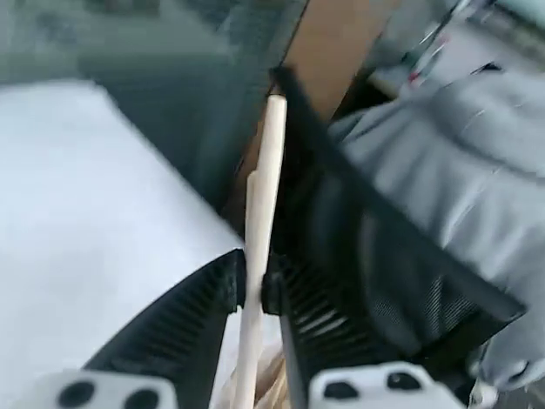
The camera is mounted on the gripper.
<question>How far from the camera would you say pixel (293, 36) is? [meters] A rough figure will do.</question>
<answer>0.95 m.</answer>
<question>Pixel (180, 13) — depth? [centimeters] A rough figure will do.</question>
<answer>74 cm.</answer>
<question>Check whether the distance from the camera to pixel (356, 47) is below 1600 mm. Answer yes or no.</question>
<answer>Yes.</answer>
